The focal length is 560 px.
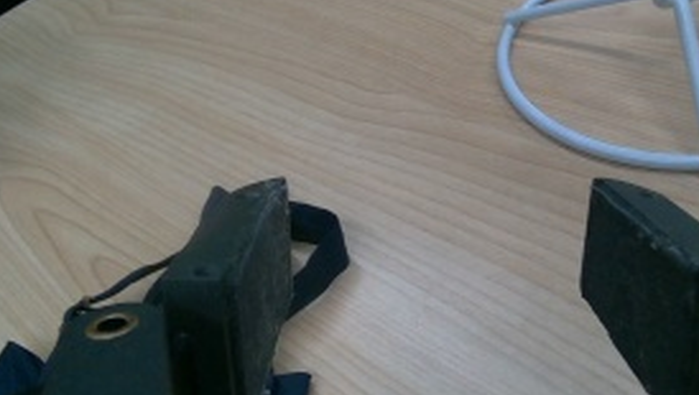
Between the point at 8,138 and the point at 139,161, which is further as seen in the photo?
the point at 8,138

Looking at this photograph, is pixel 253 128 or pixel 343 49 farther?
pixel 343 49

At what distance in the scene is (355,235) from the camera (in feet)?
0.65

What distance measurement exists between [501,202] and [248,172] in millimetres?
105

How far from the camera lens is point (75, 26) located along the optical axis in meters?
0.37

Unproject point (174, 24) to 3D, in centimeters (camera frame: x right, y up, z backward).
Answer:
(-10.3, 10.3, -33.7)

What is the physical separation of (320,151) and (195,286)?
16.6 centimetres

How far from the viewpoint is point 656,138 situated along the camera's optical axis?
0.19 meters

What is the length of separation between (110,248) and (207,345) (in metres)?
0.17

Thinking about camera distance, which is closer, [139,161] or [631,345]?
[631,345]

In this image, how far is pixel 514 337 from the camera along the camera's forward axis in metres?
0.16

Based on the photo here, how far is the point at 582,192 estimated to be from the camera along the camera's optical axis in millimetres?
186

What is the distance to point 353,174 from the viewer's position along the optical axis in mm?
219

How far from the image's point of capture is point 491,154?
20.7 centimetres

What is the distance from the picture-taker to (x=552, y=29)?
0.25 meters

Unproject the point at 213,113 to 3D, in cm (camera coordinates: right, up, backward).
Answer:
(-6.4, 4.0, -26.8)

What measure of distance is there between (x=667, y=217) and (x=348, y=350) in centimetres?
11.3

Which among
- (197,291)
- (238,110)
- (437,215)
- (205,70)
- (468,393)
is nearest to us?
(197,291)

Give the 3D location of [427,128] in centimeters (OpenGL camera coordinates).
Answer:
(3.2, 2.8, -22.4)

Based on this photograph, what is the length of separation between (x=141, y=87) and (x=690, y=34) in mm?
256

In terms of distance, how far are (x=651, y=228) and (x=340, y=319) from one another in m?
0.12

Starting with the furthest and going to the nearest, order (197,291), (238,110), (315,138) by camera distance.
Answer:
(238,110) → (315,138) → (197,291)

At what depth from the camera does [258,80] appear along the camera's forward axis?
0.28 metres
